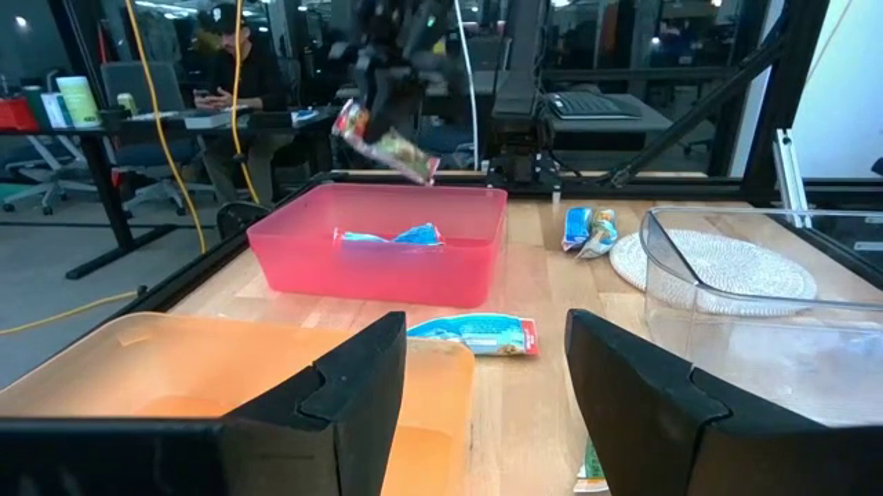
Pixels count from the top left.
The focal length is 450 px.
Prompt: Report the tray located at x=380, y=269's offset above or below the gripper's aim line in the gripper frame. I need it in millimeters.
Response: down by 111 mm

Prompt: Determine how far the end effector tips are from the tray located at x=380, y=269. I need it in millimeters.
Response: about 342 mm

